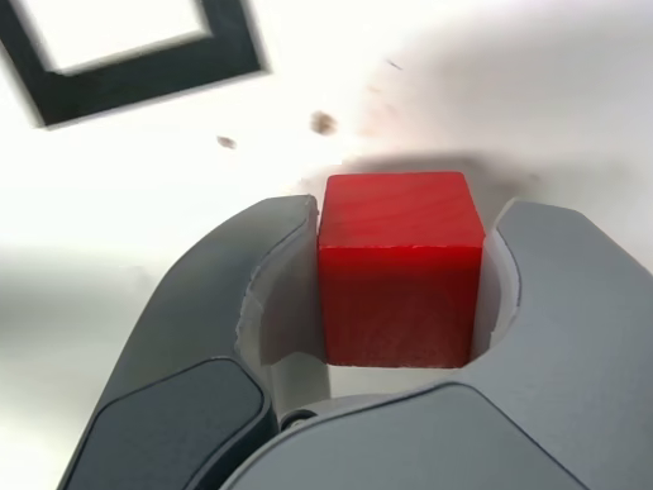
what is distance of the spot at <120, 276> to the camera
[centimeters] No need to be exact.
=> 23 cm
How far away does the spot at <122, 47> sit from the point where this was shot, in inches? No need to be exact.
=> 7 in
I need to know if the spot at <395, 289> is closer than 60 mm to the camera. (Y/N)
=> N
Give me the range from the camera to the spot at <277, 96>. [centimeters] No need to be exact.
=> 18 cm
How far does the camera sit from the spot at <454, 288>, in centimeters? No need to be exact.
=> 12 cm
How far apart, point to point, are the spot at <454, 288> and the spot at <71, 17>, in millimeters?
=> 159 mm
